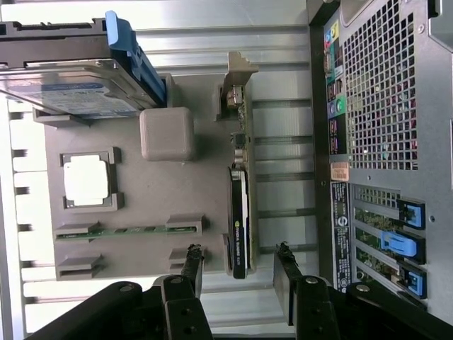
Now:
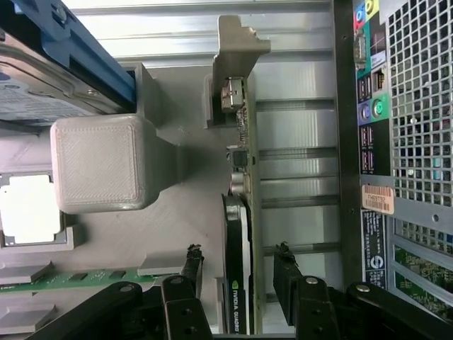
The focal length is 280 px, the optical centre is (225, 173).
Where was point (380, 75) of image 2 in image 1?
[340, 82]
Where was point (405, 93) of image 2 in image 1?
[355, 95]
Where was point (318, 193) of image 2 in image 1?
[300, 170]
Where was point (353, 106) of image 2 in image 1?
[324, 104]
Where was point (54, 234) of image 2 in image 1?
[103, 199]
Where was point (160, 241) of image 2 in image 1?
[180, 206]
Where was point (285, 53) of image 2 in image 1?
[274, 64]
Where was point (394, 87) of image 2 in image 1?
[348, 91]
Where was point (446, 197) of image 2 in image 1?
[374, 163]
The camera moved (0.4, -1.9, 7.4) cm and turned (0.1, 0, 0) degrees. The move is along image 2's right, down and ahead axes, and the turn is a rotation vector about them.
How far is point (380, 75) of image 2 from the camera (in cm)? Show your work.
Match in image 1: (340, 82)
Lens distortion: small
With the camera's turn undone = (340, 82) rotated by (-0.1, 0, 0) degrees = (340, 83)
Parallax in x = 340 - 380 = -40 px
Pixels from centre = 340 - 225 = 115 px
Depth = (focal length * move right - pixels from centre * move ahead) / parallax = (280 * 0.4 - 115 * 7.4) / (-40) = (112 - 851) / (-40) = -739 / (-40) = 18.5 cm
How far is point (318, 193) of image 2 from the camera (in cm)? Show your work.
Match in image 1: (300, 170)
Lens distortion: small
With the camera's turn undone = (300, 170) rotated by (-0.1, 0, 0) degrees = (300, 170)
Parallax in y = 170 - 193 = -23 px
Pixels from centre = 170 - 173 = -3 px
Depth = (focal length * move down - pixels from centre * move ahead) / parallax = (280 * (-1.9) - (-3) * 7.4) / (-23) = (-532 - (-22.2)) / (-23) = -509.8 / (-23) = 22.2 cm
